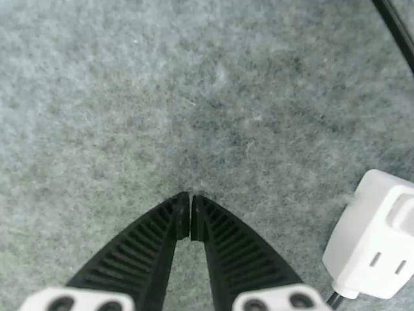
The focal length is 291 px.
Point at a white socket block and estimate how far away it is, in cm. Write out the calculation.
Location: (375, 243)
Edge pixels: (368, 171), (368, 294)
Size in the image = 294 − 171 = 123 px
Actual size ≈ 5.1 cm
Distance from the camera = focal length × actual size / size in the image = 291 × 5.1 / 123 = 12.1 cm
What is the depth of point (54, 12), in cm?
10.3
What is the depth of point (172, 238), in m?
0.10
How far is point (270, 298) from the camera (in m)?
0.07
